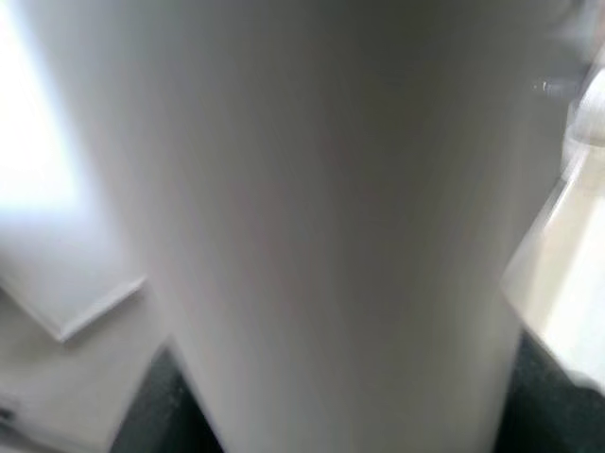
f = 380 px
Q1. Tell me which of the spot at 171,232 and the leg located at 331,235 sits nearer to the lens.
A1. the leg located at 331,235

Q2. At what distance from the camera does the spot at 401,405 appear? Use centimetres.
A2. ~7 cm

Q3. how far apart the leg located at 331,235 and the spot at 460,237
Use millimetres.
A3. ~20 mm

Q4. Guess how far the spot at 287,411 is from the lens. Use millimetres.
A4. ~74 mm

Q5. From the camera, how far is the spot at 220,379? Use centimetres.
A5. ~8 cm

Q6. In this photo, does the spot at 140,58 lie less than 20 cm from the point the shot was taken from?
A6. yes

